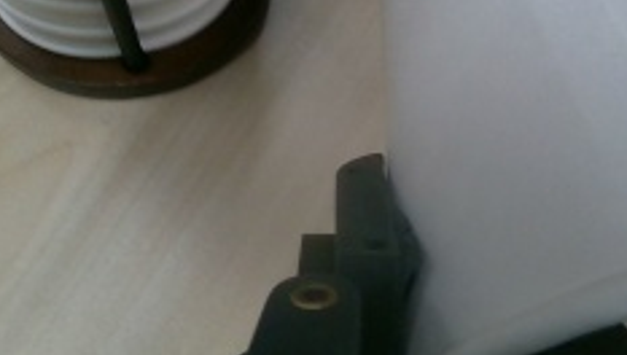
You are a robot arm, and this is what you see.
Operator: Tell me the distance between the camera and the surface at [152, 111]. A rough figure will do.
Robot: Approximately 20 cm.
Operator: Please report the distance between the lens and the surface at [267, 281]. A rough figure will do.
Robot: I'd estimate 19 cm.
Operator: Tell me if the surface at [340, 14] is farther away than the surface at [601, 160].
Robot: yes
